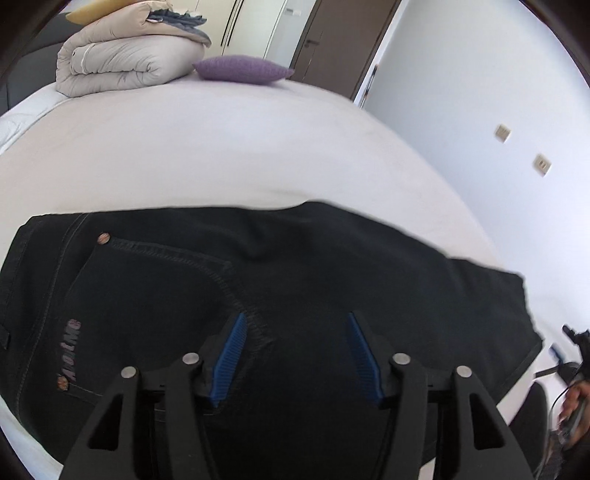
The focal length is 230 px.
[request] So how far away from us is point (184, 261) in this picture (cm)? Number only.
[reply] 15.0
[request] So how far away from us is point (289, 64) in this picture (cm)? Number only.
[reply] 197.5
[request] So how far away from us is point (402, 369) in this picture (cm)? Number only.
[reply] 6.4
